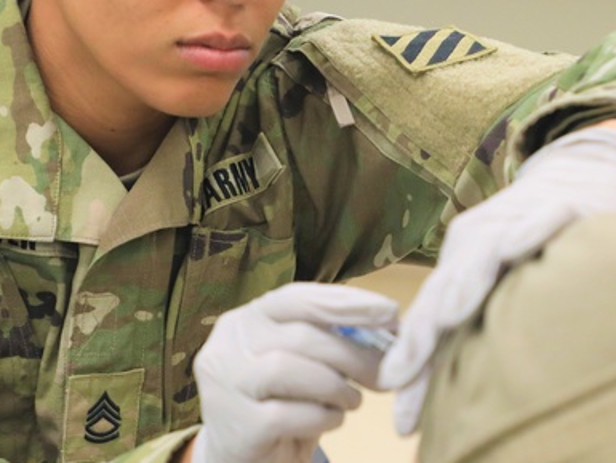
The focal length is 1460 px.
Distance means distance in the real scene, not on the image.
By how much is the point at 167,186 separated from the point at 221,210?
0.07m

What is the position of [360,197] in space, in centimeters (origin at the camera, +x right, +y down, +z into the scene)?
(5, -3, 148)

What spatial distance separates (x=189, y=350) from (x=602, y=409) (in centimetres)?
83

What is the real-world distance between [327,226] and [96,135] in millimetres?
267

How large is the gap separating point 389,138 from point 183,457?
0.49 meters

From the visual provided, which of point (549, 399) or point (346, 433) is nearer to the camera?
point (549, 399)

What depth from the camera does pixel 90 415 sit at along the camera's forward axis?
135 centimetres

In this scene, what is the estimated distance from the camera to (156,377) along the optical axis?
1.39 m

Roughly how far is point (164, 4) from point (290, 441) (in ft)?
1.42

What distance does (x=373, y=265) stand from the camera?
5.10 feet

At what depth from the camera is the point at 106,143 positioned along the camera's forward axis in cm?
140

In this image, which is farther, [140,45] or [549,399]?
[140,45]

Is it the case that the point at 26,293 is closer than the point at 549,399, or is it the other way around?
the point at 549,399

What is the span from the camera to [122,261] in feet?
4.40

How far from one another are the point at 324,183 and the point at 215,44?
27 centimetres

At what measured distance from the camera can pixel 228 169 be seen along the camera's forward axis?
1.40 meters

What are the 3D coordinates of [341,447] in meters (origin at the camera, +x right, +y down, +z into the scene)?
(0.06, 0.38, 2.58)

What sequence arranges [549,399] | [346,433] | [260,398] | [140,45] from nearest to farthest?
[549,399], [260,398], [140,45], [346,433]

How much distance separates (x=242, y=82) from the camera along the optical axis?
1.44 meters

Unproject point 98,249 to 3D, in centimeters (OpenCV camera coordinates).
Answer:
(-18, 1, 132)

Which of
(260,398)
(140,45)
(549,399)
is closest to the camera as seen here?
(549,399)

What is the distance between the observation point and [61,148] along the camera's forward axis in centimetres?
133

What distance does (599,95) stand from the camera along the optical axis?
3.47 ft
